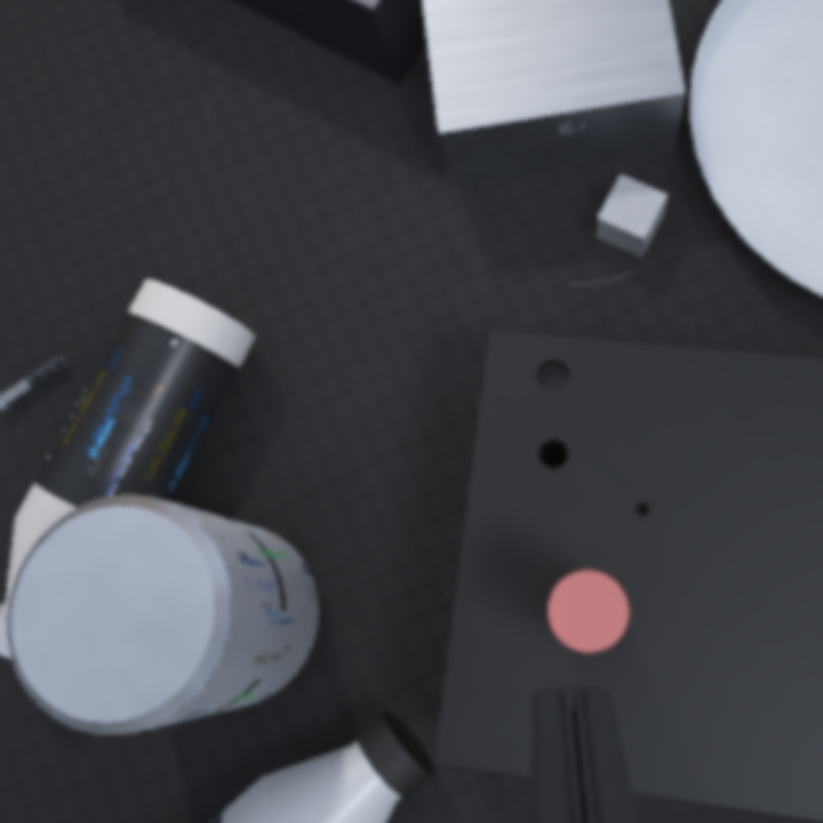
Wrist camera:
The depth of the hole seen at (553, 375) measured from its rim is 0.5 cm.
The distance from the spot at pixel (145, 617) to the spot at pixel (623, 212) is 24.3 cm.
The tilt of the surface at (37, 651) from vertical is 90°.
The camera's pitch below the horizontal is 74°.
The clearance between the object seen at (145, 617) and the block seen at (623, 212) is 18.7 cm.
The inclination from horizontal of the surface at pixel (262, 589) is 90°.
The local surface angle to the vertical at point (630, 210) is 90°.
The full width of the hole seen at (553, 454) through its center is 1.0 cm.
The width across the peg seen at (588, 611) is 2.1 cm.
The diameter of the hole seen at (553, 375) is 1.1 cm.
